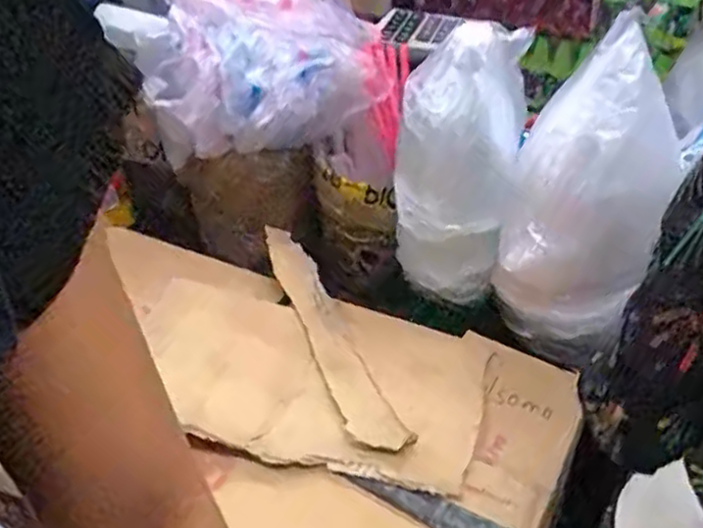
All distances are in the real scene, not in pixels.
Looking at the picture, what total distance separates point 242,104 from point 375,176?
0.16 meters

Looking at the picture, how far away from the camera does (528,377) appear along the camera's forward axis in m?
0.60

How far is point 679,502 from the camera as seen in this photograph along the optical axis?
40.5cm

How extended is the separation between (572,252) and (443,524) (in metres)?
0.23

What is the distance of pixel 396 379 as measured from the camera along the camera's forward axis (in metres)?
0.59

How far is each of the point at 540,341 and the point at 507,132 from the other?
0.21m

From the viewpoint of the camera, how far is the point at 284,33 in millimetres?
678

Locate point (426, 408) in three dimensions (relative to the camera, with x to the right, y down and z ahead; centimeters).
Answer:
(6.2, 11.8, 56.9)

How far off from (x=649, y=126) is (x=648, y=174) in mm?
35

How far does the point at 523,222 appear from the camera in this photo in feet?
1.87

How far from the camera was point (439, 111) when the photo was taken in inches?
20.73

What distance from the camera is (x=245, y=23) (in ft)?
2.21

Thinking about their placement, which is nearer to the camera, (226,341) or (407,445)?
(407,445)

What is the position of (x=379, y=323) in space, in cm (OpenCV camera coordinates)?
(2.7, 5.6, 65.6)

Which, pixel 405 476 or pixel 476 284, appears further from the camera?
pixel 476 284

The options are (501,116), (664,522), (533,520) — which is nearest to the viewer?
(664,522)

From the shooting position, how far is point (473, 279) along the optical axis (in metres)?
0.64

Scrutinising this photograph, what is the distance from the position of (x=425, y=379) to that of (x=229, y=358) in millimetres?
163

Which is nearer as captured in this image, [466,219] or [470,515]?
[470,515]

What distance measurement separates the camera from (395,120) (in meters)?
0.70

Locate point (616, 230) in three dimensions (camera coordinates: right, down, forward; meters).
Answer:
(0.202, -0.026, 0.515)

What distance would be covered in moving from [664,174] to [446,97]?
17.2 centimetres

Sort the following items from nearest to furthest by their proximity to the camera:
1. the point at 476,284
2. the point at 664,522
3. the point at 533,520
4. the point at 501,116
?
the point at 664,522
the point at 533,520
the point at 501,116
the point at 476,284
